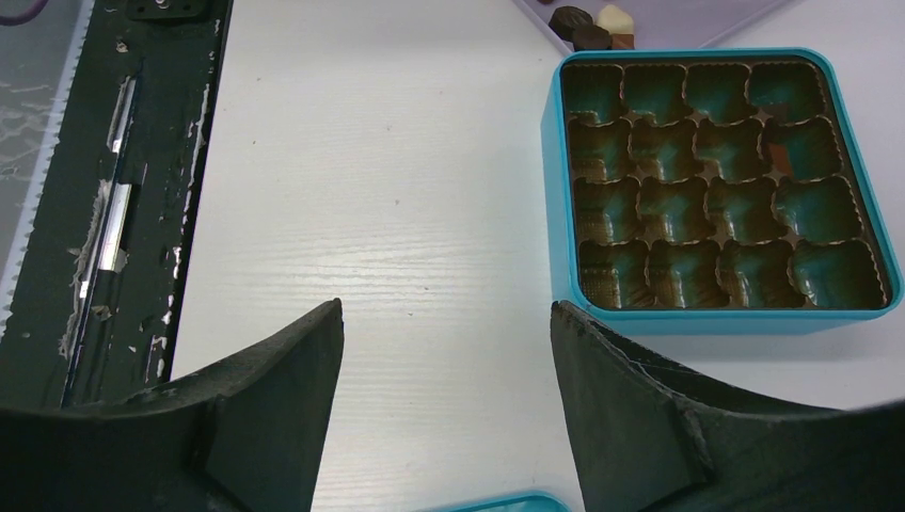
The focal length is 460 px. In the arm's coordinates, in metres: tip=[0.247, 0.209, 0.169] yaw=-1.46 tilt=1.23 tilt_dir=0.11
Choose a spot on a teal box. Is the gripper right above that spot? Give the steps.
Teal box: at (717, 229)
Where the gripper would land: (449, 365)
Gap right in the image ≈ 0.165 m
Gap up in the image ≈ 0.076 m
Image right, in the arm's axes = (cos(yaw), sin(yaw)) = (cos(-1.46), sin(-1.46)) = (0.111, -0.994)
Image up, in the arm's axes = (-sin(yaw), cos(yaw)) = (0.994, 0.111)
Move = gap right * image right + gap up * image up = 0.165 * (0.111, -0.994) + 0.076 * (0.994, 0.111) = (0.094, -0.156) m
New position = tip + move = (0.247, 0.209) + (0.094, -0.156) = (0.341, 0.053) m
Distance to move = sqrt(0.094^2 + (-0.156)^2) = 0.182 m
Lined up (within 0.02 m)? 0.182 >= 0.02, so no
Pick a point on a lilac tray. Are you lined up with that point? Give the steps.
Lilac tray: at (677, 24)
Where the gripper would land: (449, 365)
Gap right in the image ≈ 0.191 m
Gap up in the image ≈ 0.279 m
Image right, in the arm's axes = (cos(yaw), sin(yaw)) = (cos(-1.46), sin(-1.46)) = (0.111, -0.994)
Image up, in the arm's axes = (-sin(yaw), cos(yaw)) = (0.994, 0.111)
Move = gap right * image right + gap up * image up = 0.191 * (0.111, -0.994) + 0.279 * (0.994, 0.111) = (0.299, -0.159) m
New position = tip + move = (0.247, 0.209) + (0.299, -0.159) = (0.546, 0.050) m
Distance to move = sqrt(0.299^2 + (-0.159)^2) = 0.339 m
Lined up (within 0.02 m)? 0.339 >= 0.02, so no
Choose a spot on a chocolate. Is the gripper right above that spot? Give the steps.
Chocolate: at (592, 37)
Where the gripper would land: (449, 365)
Gap right in the image ≈ 0.112 m
Gap up in the image ≈ 0.247 m
Image right, in the arm's axes = (cos(yaw), sin(yaw)) = (cos(-1.46), sin(-1.46)) = (0.111, -0.994)
Image up, in the arm's axes = (-sin(yaw), cos(yaw)) = (0.994, 0.111)
Move = gap right * image right + gap up * image up = 0.112 * (0.111, -0.994) + 0.247 * (0.994, 0.111) = (0.258, -0.084) m
New position = tip + move = (0.247, 0.209) + (0.258, -0.084) = (0.505, 0.125) m
Distance to move = sqrt(0.258^2 + (-0.084)^2) = 0.271 m
Lined up (within 0.02 m)? 0.271 >= 0.02, so no
